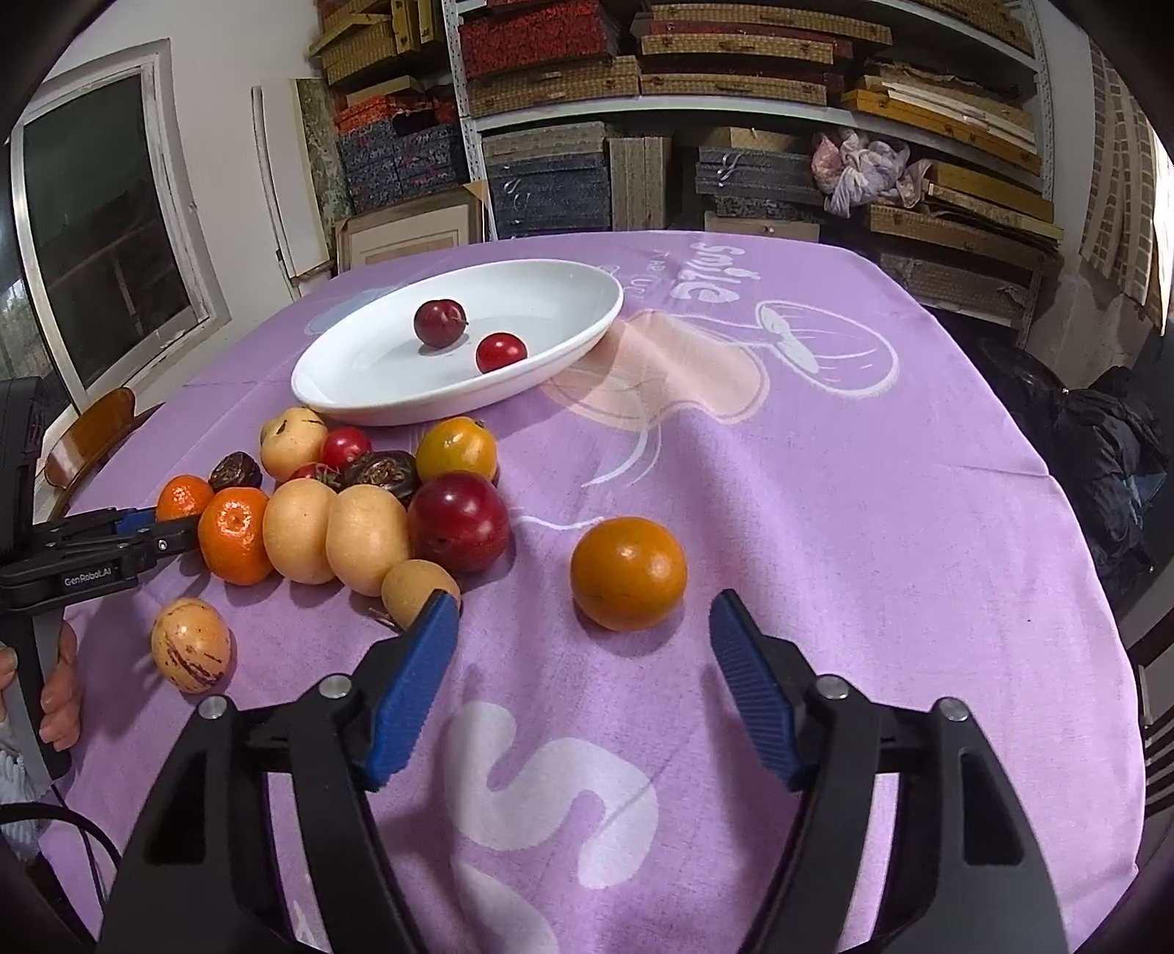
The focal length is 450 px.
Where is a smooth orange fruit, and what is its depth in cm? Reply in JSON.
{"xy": [629, 574], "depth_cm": 13.4}
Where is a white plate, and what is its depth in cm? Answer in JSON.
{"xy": [368, 372], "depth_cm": 32.5}
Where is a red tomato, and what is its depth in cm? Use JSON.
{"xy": [344, 445], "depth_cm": 21.9}
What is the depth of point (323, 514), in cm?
16.6
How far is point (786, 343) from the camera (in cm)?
30.3
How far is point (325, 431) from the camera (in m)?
0.23
